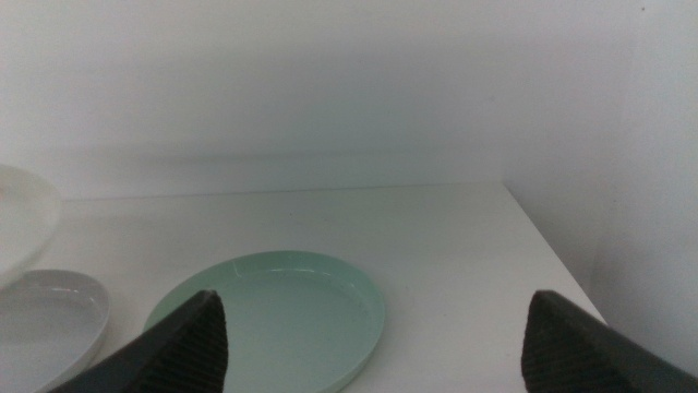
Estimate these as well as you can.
- How far away from the viewer does pixel x=491, y=140 sit (centimetres)? Roughly is fine.
- 64 cm
- What's the camera's distance to pixel x=168, y=18 (centimetres)? Roughly is fine.
- 57 cm
- Along the viewing direction, how far away is pixel x=473, y=288 (centimetres)? Roughly is fine.
- 45 cm
- Give the depth of pixel x=308, y=123 relative to the camera. I need it in centimetres. Roughly is fine.
- 63 cm
- What distance separates pixel x=593, y=147 from the camera (centimetres)? Roughly is fine.
- 65 cm
